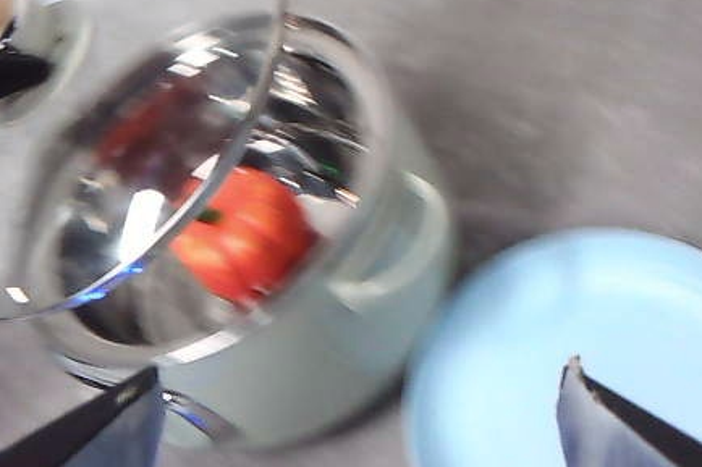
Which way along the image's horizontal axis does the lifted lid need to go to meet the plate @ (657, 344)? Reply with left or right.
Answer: right
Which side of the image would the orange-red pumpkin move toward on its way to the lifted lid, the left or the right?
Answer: left
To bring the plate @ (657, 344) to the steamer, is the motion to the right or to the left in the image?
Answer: left
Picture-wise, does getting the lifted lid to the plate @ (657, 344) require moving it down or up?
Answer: down
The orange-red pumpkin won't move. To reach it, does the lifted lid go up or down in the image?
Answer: down
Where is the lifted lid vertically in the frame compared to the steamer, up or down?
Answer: up
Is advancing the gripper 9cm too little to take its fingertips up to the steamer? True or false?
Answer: true
